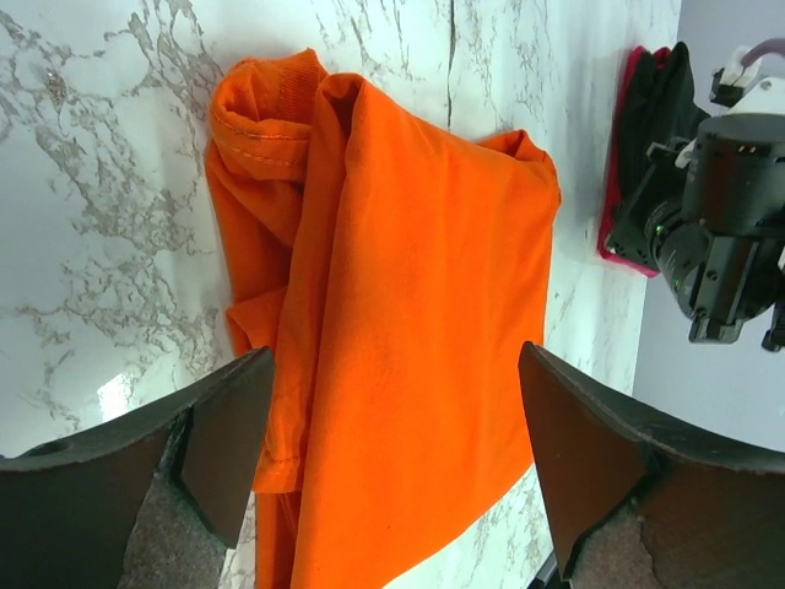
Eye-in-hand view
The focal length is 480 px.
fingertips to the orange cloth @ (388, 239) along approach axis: 4.1 cm
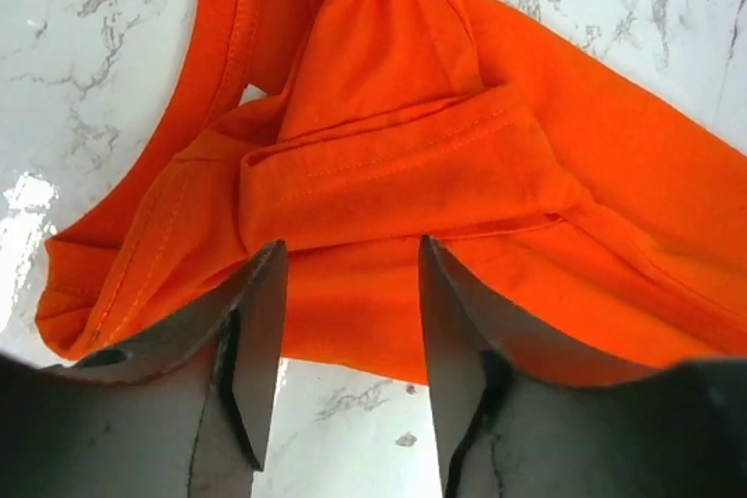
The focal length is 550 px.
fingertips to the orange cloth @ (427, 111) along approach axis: 11.0 cm
